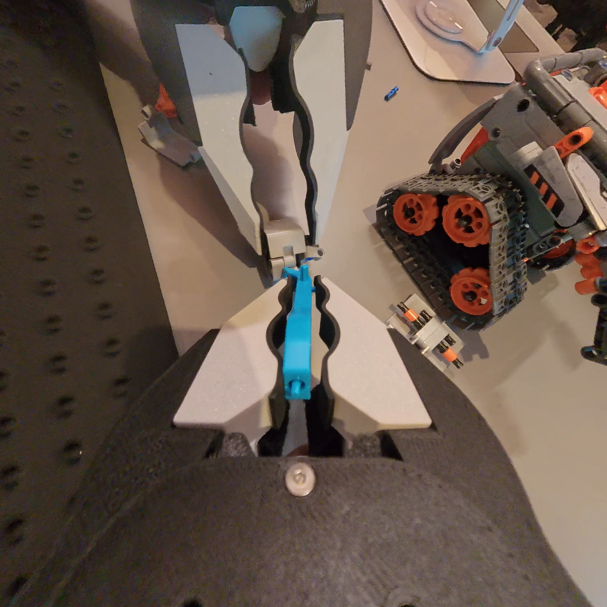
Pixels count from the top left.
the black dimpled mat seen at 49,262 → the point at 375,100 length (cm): 33
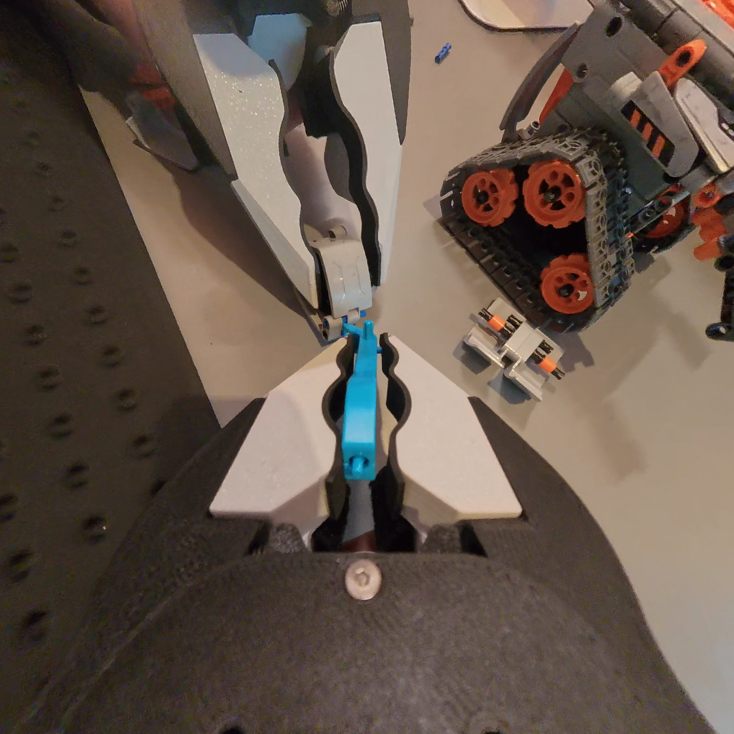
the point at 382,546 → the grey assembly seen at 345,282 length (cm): 13
